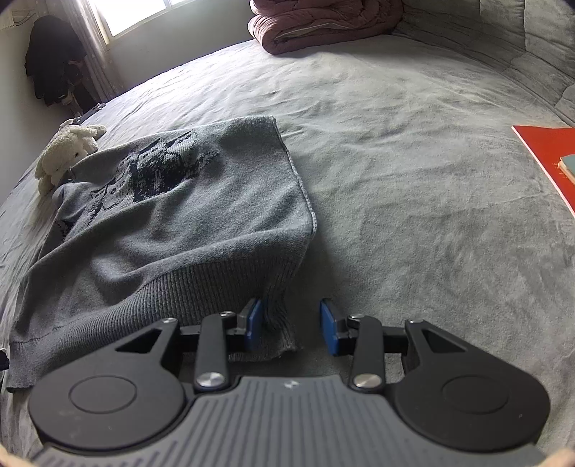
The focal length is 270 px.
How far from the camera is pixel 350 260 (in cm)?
18.5

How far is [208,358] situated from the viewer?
0.067 m

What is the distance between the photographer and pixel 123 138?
0.516 metres

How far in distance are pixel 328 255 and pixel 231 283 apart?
0.075 m

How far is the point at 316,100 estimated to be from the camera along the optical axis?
0.373m

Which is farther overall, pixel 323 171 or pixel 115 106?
pixel 115 106

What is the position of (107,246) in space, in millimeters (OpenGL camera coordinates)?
(-198, -9, -245)

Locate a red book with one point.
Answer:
(546, 154)

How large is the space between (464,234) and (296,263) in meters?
0.131

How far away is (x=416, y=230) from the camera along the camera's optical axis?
18.5 cm

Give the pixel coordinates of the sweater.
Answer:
[172,223]

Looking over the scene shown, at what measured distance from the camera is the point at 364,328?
3.43 inches

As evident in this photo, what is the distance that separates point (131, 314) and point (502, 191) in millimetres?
310

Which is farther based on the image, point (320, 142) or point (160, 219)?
point (320, 142)

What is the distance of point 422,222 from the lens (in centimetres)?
18.8

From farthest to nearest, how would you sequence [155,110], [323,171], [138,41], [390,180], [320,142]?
[138,41] → [155,110] → [320,142] → [323,171] → [390,180]

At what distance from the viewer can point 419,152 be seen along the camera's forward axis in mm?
243

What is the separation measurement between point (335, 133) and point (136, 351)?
29.7 centimetres

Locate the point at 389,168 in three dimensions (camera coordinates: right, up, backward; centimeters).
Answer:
(9.6, 6.7, -23.7)
